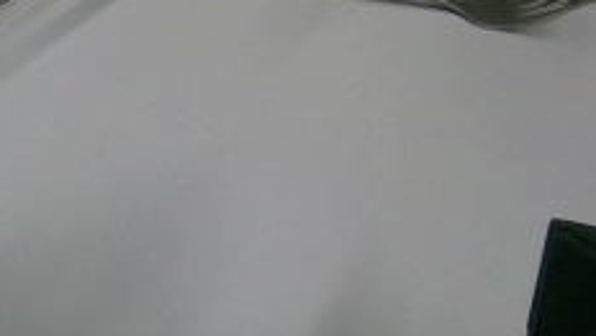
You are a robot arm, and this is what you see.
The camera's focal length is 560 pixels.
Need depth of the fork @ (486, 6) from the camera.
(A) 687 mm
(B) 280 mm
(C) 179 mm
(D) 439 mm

B

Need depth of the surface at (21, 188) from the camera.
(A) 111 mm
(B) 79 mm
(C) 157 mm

C

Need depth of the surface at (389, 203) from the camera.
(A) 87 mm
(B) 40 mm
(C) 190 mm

C

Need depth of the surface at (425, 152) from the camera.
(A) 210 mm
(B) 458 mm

A

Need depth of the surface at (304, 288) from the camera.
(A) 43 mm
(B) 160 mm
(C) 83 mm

B

